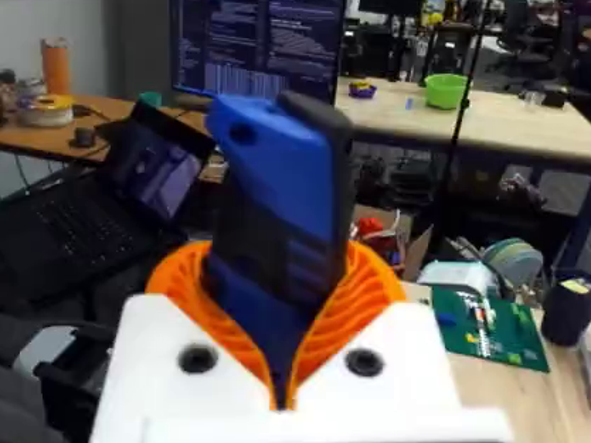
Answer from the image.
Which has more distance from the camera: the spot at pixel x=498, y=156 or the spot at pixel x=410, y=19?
The spot at pixel x=410, y=19.
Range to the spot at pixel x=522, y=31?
7.31 m.
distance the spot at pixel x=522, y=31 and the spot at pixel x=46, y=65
7.00 m.
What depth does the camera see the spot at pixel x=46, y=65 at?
2.00 m.
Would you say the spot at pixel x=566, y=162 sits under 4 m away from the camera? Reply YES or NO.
YES.
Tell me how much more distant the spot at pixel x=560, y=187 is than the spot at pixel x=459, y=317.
3.21 m.
